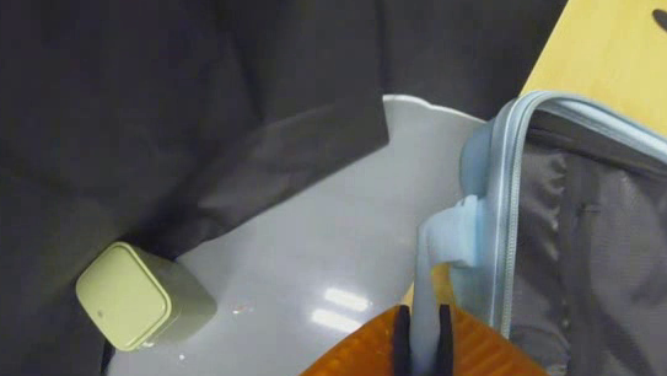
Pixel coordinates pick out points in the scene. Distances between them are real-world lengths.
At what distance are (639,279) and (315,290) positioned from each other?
950 mm

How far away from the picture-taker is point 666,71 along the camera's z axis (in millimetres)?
318

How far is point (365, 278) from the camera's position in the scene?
1087 millimetres

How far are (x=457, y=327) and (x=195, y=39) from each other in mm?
610

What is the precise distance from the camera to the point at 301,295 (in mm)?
1082

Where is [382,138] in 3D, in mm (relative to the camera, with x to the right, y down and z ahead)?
(144, -168, 1155)

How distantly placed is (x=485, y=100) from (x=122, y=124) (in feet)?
2.949

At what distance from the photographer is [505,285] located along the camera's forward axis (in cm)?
13.9

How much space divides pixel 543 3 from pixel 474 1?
0.141m

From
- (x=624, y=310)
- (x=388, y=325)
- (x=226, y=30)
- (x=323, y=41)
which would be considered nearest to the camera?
(x=388, y=325)

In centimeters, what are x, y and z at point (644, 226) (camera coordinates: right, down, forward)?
(22.1, 3.8, 21.9)

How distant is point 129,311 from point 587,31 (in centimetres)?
95.7

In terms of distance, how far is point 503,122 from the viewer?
0.158 m

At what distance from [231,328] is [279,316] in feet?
0.500

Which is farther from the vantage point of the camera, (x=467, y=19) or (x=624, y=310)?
(x=467, y=19)

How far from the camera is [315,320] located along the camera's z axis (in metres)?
1.057

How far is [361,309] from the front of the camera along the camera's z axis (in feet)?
3.478

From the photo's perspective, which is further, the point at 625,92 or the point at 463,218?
the point at 625,92

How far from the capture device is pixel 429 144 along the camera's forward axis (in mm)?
1196

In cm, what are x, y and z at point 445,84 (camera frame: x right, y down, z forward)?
(29.8, -32.3, 100.5)

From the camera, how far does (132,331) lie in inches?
27.65

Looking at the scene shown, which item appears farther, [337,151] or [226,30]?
[337,151]

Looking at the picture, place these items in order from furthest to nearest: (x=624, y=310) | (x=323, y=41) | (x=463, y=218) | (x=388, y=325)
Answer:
1. (x=323, y=41)
2. (x=624, y=310)
3. (x=463, y=218)
4. (x=388, y=325)
